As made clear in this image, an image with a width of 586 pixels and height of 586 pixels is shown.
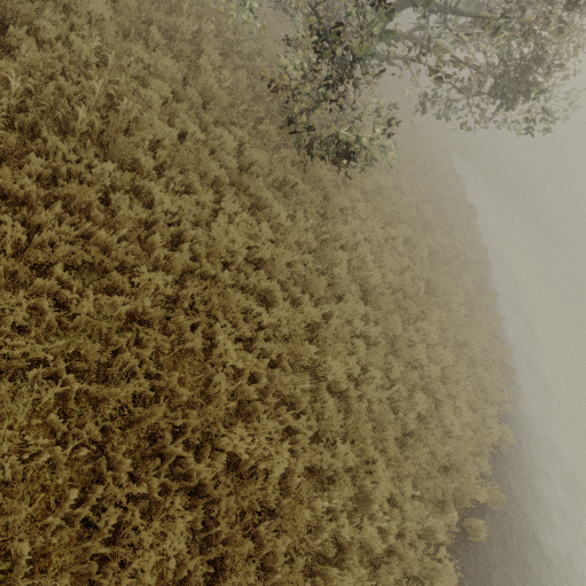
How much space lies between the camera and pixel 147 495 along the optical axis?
447 cm

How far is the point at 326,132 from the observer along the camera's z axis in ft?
23.8

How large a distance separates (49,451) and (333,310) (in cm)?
599

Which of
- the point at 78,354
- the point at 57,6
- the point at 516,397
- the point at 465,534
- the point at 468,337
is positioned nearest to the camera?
the point at 78,354

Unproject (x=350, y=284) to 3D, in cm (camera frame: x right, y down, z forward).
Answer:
(142, -24, 944)

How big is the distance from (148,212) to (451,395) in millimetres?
9524

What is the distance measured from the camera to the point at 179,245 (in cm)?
616

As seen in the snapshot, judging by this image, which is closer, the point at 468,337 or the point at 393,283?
the point at 393,283

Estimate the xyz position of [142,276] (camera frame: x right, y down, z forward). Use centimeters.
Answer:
(-215, -24, 509)

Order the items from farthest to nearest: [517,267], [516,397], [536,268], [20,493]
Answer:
[536,268]
[517,267]
[516,397]
[20,493]

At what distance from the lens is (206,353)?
5902mm

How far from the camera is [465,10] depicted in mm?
8269

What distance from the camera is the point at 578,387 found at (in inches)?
1031

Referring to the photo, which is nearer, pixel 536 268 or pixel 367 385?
pixel 367 385

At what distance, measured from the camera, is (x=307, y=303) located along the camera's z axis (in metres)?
7.89

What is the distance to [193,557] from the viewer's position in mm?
4478

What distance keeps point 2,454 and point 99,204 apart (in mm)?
3420

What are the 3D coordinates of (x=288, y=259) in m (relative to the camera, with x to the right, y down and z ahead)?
(-0.12, -0.73, 7.67)

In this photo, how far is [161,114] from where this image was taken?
23.4 feet

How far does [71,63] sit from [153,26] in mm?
3027

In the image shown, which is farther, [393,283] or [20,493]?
[393,283]

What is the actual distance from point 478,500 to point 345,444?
15.1 ft
